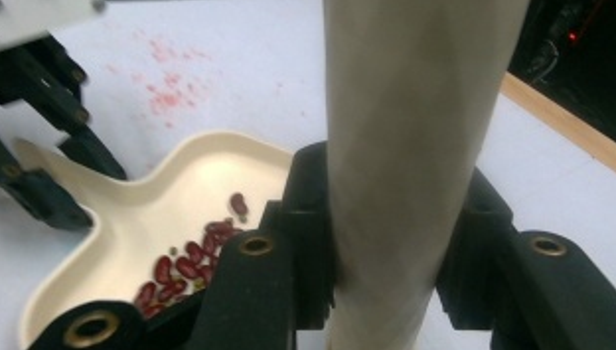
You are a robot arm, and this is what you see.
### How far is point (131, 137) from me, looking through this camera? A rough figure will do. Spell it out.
thirty-one centimetres

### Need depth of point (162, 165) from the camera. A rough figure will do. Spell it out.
twenty-seven centimetres

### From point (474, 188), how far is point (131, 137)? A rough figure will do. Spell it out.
twenty-eight centimetres

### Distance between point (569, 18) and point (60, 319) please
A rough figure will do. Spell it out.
one hundred ninety-six centimetres

